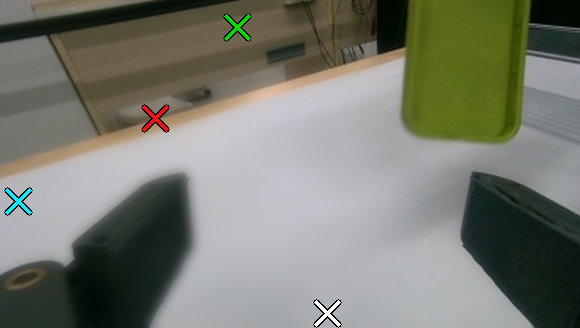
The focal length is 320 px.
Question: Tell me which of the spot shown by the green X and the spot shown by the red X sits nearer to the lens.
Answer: The spot shown by the green X.

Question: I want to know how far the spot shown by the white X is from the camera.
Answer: 18.2 cm.

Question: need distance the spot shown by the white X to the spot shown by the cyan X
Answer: 32.6 cm.

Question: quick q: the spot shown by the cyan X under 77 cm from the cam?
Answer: Yes.

